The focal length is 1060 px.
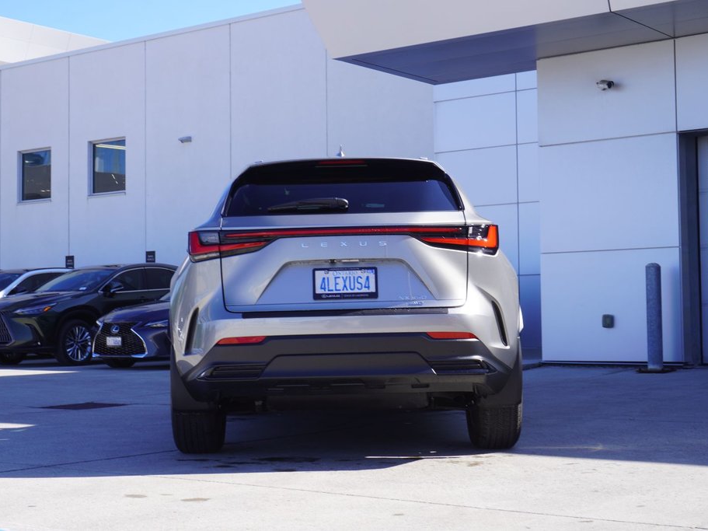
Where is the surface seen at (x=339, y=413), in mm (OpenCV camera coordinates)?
(-123, 1234, 8874)

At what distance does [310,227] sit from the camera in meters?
5.86

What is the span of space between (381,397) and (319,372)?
443mm

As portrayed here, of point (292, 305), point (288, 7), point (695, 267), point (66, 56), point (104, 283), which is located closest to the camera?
point (292, 305)

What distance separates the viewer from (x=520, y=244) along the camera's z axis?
17.9 metres

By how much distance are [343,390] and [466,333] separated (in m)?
0.74

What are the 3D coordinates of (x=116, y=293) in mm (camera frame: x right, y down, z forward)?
(-3890, 458, 17346)

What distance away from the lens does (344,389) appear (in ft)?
19.1

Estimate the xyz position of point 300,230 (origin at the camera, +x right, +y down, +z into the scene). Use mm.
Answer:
(-296, -193, 5861)

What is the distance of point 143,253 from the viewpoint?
76.2 ft

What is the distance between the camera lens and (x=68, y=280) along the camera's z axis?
1771 cm

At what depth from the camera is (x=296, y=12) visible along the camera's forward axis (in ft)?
68.9

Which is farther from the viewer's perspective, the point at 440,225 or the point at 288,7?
the point at 288,7

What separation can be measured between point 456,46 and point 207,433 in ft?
26.3

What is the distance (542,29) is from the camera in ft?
41.0

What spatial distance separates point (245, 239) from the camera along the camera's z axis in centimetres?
588

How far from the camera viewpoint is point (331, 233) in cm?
587

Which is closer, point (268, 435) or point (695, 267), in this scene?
point (268, 435)

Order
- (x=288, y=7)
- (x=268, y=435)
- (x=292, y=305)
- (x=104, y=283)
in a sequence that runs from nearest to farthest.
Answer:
(x=292, y=305)
(x=268, y=435)
(x=104, y=283)
(x=288, y=7)

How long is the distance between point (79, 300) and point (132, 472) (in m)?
11.2

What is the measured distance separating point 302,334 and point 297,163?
111 centimetres

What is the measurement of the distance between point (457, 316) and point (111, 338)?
10.2 metres
